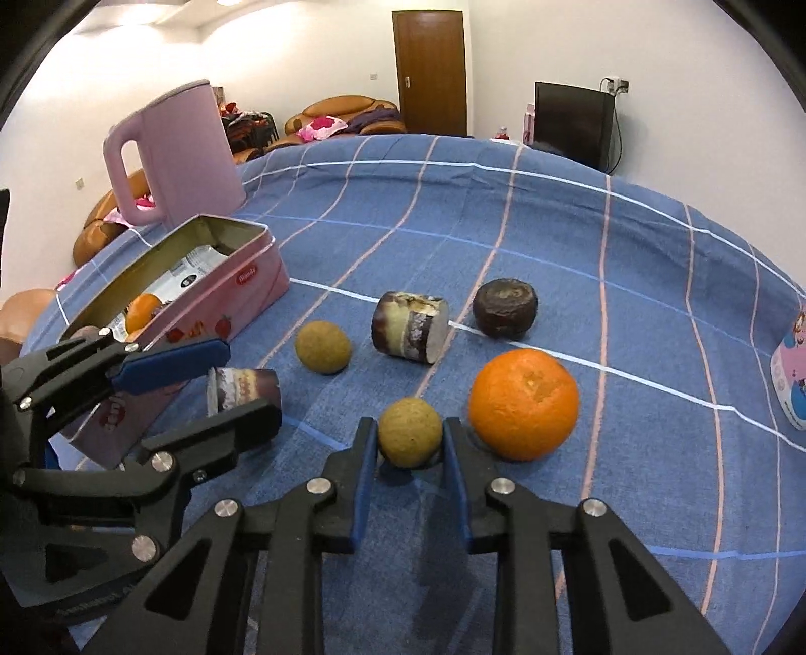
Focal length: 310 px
Input: Compared with the spot now at the image centre, does the pink tin box at column 233, row 255 slip out of the picture earlier or later when the camera turns left?
Output: Later
Input: With the gripper at the image centre, which of its sides is more likely to bump the pink tin box at column 233, row 255, left or right?
Output: Left
